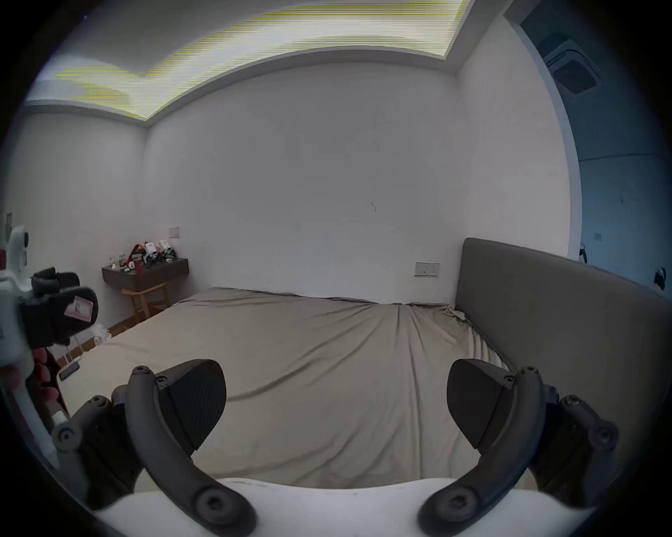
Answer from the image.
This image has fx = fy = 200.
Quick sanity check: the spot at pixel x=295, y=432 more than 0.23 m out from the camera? Yep
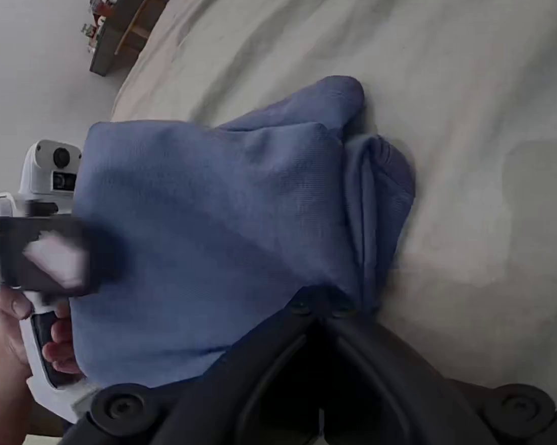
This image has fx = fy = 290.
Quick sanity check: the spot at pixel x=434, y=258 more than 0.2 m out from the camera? Nope
